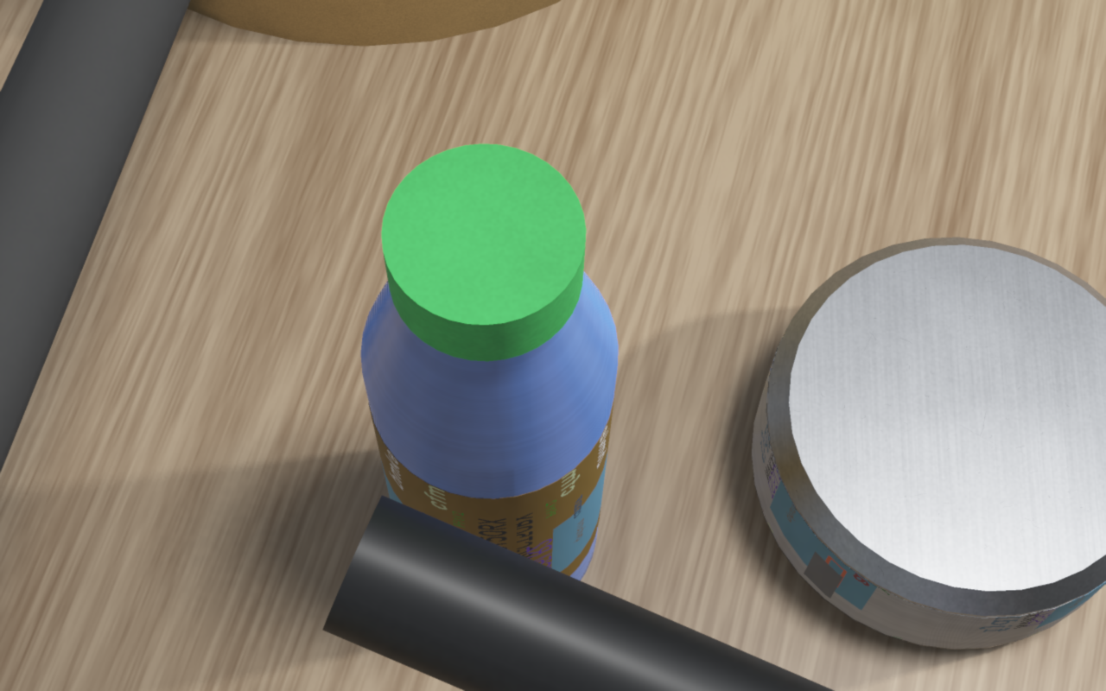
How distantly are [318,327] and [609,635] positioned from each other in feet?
0.553

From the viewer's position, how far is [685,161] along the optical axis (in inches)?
16.30

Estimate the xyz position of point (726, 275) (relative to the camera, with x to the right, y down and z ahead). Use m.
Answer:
(0.041, -0.017, 0.401)

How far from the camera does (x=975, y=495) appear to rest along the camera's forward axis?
1.124 feet

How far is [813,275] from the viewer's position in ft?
1.318

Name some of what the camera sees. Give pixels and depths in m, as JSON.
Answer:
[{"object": "bottle", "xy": [492, 355], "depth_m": 0.252}]

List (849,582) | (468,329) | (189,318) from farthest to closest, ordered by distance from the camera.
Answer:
(189,318)
(849,582)
(468,329)

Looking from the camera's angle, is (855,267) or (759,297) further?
(759,297)

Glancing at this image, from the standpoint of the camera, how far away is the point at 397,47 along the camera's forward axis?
0.426 m

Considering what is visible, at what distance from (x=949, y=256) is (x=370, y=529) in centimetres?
17.1

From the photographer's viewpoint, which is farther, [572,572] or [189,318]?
[189,318]

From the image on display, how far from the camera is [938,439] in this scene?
34.7cm

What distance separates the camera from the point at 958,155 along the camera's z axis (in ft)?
1.364

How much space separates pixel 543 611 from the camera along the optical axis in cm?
24.4

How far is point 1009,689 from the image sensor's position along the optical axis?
14.25 inches

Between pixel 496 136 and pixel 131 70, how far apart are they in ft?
0.499

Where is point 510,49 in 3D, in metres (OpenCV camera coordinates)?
(-0.011, -0.074, 0.427)

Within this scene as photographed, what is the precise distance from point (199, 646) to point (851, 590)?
139 mm
